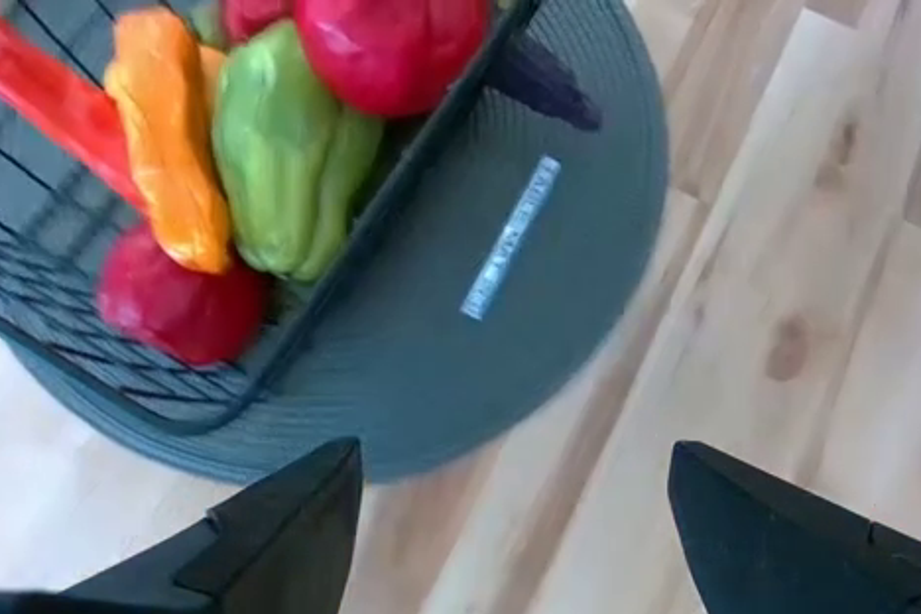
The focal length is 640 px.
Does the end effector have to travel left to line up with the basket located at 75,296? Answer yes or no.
yes
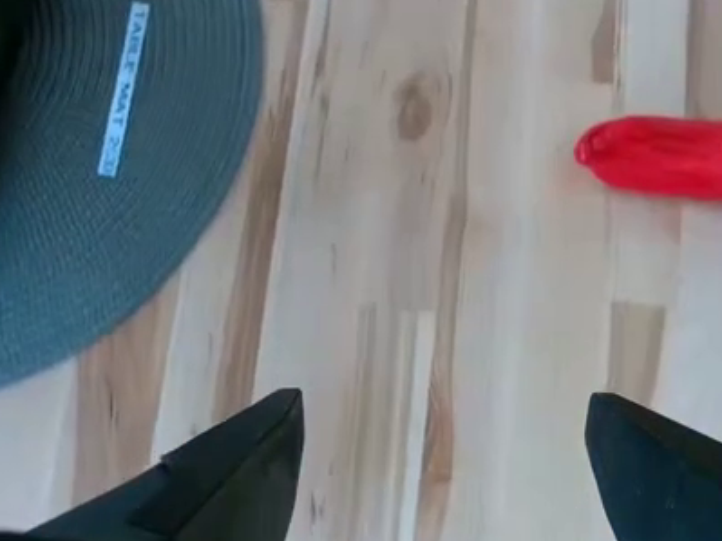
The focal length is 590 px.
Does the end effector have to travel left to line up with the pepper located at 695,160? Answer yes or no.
no
